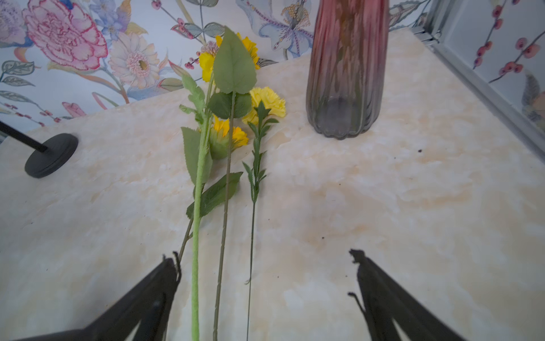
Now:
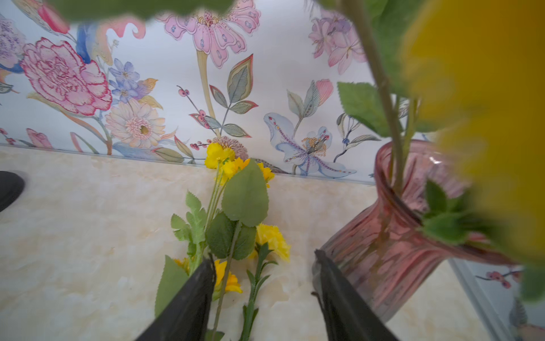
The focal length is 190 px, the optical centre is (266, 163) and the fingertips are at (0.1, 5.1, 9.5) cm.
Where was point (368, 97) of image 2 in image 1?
out of view
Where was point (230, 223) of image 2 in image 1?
[226, 96]
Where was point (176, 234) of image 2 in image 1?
[185, 111]
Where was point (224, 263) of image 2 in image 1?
[227, 121]
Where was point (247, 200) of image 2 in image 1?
[235, 72]
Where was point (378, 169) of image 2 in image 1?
out of view
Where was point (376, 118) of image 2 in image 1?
out of view
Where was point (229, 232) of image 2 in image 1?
[227, 102]
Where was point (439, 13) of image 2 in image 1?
out of view
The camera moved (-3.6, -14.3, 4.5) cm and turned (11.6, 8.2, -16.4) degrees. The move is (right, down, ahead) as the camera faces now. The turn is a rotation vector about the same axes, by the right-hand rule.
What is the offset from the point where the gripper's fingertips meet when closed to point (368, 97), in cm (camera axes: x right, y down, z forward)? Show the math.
Same point in image 1: out of view, so can't triangulate
Depth by eye ≈ 12.1 cm
Right of the camera ≈ 6.5 cm
Down from the camera ≈ -3.9 cm
Offset = (right, down, depth) − fingertips = (6.5, -3.9, 12.1) − (0.1, 5.1, 9.5) = (6.4, -9.0, 2.6) cm
Would closing now pinch that exact spot? no
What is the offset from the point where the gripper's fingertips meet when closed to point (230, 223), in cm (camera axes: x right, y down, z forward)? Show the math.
Same point in image 1: (226, 96)
Lens distortion: small, but non-square pixels can throw off triangulation
Depth by eye ≈ 28.2 cm
Right of the camera ≈ -5.3 cm
Down from the camera ≈ 8.3 cm
Offset = (right, down, depth) − fingertips = (-5.3, 8.3, 28.2) − (0.1, 5.1, 9.5) = (-5.4, 3.2, 18.7) cm
Would closing now pinch that exact spot? no
